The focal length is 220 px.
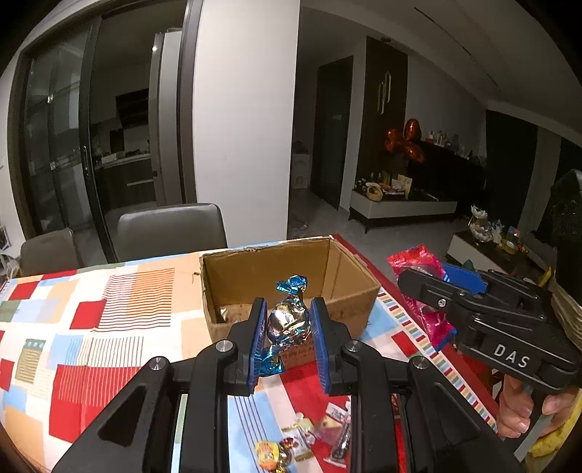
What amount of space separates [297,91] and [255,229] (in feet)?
9.455

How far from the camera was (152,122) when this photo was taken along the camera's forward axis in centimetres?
110.7

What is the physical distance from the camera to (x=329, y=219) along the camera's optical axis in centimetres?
266.9

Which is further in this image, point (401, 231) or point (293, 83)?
point (401, 231)

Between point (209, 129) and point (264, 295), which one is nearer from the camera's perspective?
point (264, 295)

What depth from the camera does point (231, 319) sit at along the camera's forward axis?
36.1 centimetres

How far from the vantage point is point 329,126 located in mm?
2812

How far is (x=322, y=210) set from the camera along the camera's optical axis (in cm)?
292.2

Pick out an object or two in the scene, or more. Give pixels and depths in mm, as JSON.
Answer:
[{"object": "foil-wrapped candy", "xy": [287, 320], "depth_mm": 115}, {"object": "white wall", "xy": [244, 120], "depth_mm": 1118}, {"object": "patchwork tablecloth", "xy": [109, 320], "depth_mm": 357}, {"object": "open cardboard box", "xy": [349, 287], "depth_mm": 370}]

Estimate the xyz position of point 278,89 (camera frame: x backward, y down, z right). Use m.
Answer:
(-1.075, -0.921, -0.059)

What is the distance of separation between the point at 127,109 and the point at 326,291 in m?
3.700

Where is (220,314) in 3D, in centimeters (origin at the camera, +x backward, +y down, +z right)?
(-37.5, 12.0, -12.1)

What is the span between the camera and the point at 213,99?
0.990 m

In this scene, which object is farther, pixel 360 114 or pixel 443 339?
pixel 360 114

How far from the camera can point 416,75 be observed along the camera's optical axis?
1893 mm

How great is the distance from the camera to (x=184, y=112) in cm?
97.4

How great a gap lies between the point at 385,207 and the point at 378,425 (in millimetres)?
2520

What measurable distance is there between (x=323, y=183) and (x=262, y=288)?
3095 mm
